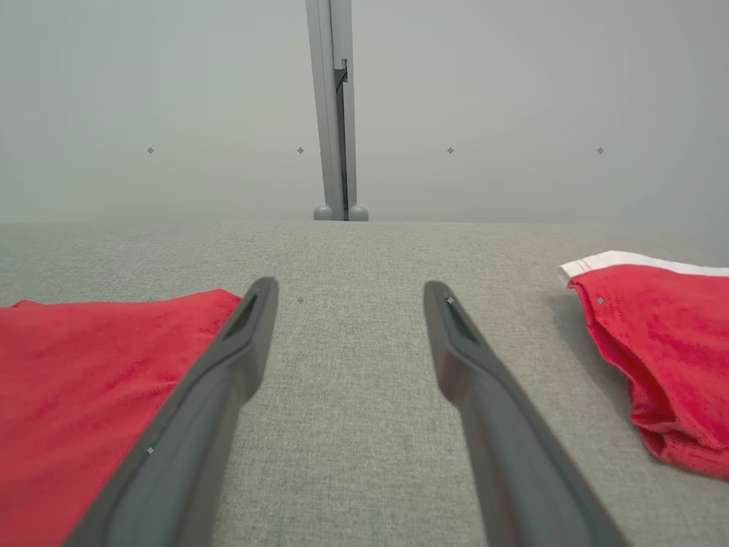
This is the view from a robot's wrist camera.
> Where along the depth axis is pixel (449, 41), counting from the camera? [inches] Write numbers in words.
Twenty-two inches
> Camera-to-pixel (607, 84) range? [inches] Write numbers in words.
Twenty-three inches
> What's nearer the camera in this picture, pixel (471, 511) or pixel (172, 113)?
Pixel (471, 511)
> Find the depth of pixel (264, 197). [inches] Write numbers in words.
Twenty-nine inches
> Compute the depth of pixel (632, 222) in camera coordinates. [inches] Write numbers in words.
Twenty-seven inches
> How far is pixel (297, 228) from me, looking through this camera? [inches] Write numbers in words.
Seventeen inches
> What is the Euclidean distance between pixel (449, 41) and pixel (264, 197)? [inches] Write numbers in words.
Seventeen inches
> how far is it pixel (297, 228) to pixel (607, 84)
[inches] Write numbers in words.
Twenty-one inches
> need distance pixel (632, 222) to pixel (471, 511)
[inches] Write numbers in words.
Twenty-eight inches
